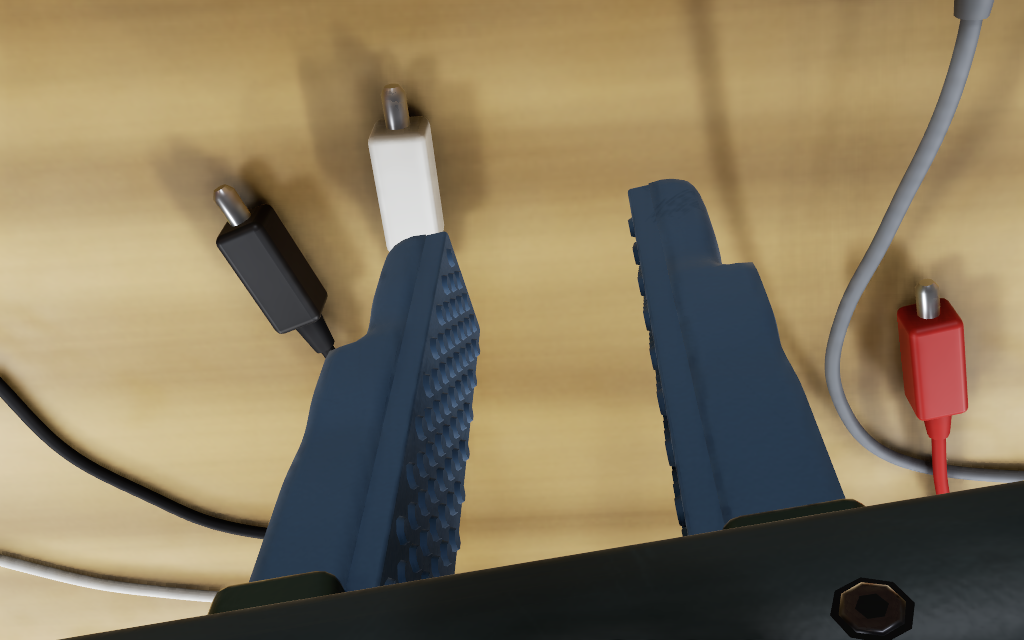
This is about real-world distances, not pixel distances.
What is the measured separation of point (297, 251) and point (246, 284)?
15 mm

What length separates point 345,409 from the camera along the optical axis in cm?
11.3

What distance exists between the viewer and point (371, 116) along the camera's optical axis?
0.217 meters

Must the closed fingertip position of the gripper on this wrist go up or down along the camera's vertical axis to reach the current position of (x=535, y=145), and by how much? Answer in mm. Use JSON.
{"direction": "up", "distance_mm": 31}

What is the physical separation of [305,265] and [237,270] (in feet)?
0.056

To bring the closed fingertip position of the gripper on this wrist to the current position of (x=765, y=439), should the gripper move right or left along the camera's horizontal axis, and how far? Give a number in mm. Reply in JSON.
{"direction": "right", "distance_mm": 18}

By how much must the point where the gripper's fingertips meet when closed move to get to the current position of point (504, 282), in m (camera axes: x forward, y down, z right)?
(0.088, 0.000, -0.008)

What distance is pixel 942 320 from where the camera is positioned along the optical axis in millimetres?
230

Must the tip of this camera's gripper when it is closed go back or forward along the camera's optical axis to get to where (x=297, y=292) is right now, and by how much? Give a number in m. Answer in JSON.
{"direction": "forward", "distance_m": 0.076}

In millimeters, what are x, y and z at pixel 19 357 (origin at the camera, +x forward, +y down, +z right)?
(257, 10, -135)

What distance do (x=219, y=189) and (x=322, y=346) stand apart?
48mm

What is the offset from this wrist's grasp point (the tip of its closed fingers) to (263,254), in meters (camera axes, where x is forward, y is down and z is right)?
(0.070, -0.006, -0.065)

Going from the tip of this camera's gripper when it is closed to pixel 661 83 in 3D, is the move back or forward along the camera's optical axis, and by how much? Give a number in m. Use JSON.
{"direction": "forward", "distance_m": 0.059}

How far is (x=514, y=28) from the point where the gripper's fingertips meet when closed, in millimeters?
76

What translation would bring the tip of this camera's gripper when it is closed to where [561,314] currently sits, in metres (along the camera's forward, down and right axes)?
(0.093, 0.008, 0.007)

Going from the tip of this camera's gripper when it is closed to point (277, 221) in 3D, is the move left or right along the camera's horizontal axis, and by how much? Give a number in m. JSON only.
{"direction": "left", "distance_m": 0.063}

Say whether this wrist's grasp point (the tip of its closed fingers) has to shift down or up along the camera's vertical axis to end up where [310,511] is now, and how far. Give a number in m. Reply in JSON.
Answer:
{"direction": "down", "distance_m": 0.030}

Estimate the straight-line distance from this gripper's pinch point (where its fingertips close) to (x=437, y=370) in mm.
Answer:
37

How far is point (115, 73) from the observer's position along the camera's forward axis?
0.213m

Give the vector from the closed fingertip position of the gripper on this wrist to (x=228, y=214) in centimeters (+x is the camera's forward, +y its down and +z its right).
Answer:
(6.9, -1.6, -7.3)
